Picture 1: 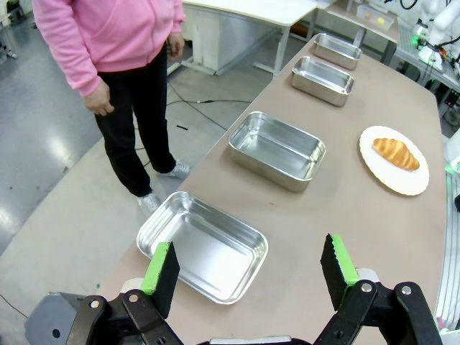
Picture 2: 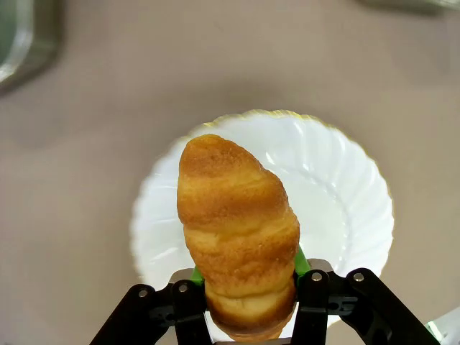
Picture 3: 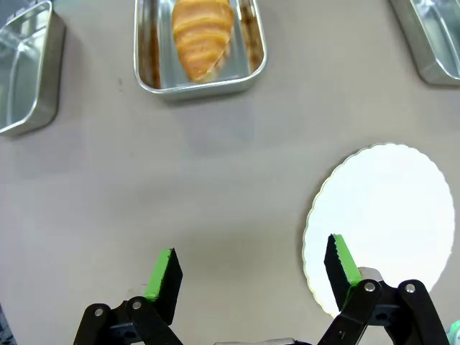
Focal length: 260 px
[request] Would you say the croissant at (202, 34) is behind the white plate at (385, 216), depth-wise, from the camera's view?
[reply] no
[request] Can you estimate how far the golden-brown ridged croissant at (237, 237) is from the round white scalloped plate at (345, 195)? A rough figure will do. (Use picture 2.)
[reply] 11 cm
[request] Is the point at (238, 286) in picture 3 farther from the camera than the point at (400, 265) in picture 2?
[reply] yes
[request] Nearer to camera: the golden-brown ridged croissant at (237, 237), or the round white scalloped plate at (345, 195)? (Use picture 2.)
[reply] the golden-brown ridged croissant
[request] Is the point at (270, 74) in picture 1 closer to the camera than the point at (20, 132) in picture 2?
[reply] no
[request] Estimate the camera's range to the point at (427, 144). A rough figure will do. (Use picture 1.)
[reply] 66 cm
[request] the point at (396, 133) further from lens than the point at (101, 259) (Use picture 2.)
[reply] no
